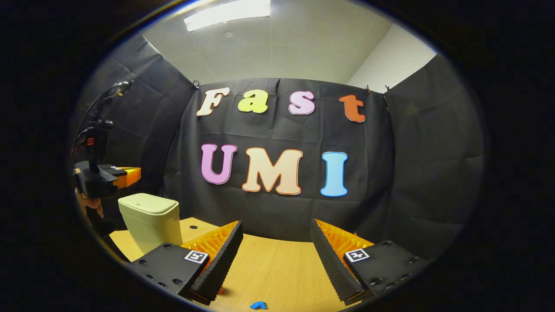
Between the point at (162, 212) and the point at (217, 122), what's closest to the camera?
It looks like the point at (162, 212) is nearer.
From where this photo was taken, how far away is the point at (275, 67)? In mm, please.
1813 mm, roughly.
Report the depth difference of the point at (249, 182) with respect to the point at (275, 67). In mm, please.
Around -996 mm, I think.
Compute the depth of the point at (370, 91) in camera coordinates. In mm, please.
856 mm or so.
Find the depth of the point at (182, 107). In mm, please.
1063 mm, roughly.
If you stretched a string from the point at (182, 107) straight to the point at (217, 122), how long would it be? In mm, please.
That's roughly 555 mm.
